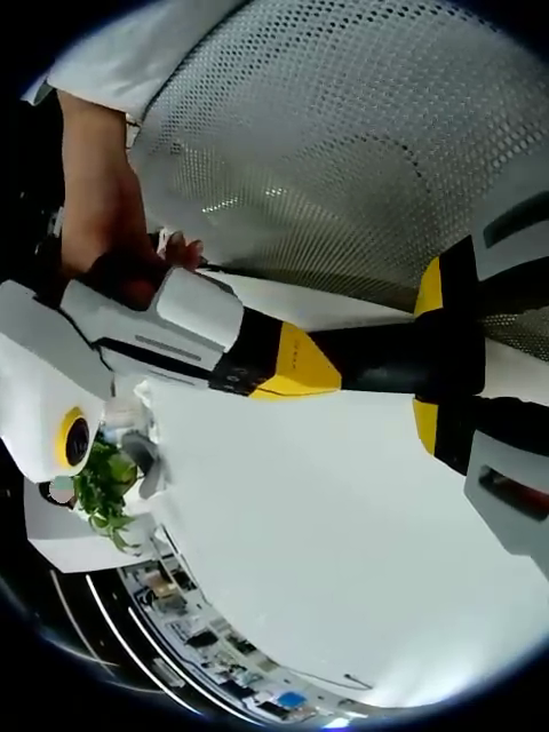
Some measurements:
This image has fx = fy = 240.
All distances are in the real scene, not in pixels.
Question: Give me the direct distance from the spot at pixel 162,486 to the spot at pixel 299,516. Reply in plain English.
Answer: Estimated: 47.0 cm.

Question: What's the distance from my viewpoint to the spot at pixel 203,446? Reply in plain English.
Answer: 30.8 cm.

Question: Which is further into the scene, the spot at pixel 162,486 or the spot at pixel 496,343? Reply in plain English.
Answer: My answer is the spot at pixel 162,486.

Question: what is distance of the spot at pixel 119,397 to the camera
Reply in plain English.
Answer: Its depth is about 47.0 cm.

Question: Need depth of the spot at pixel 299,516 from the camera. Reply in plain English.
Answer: Looks like 18.8 cm.

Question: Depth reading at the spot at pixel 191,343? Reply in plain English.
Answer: Roughly 7.0 cm.

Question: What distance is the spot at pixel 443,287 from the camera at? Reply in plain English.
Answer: It's 7.4 cm away.

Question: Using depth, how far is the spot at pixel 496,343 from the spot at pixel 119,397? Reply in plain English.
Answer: Around 66.2 cm, point to point.

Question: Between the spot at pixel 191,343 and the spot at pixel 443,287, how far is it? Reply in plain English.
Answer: approx 8.9 cm

